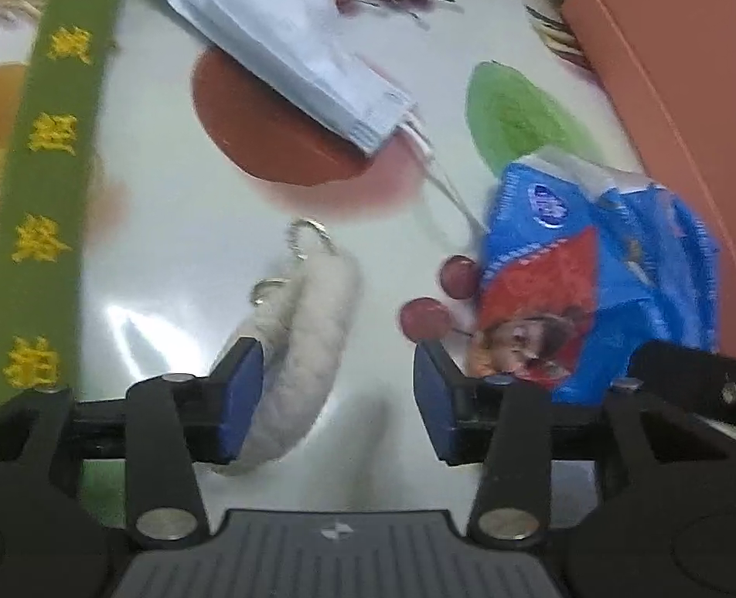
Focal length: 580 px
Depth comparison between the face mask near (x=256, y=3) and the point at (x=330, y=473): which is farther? face mask near (x=256, y=3)
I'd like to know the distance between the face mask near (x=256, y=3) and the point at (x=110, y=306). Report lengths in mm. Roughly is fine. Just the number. 138
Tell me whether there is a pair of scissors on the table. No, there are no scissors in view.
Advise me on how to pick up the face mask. Lift it gently by its ear loops.
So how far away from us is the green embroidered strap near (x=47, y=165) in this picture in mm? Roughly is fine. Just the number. 155
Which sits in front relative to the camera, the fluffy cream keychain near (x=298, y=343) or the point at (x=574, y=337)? fluffy cream keychain near (x=298, y=343)
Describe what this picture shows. A dark gripper is over a tabletop with a colourful fruit-like pattern, where a fluffy cream item with metal rings, a pale face mask, a blue and red packet and a green strap with yellow characters are lying.
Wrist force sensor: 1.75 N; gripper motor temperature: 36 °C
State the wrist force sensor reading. 1.75 N
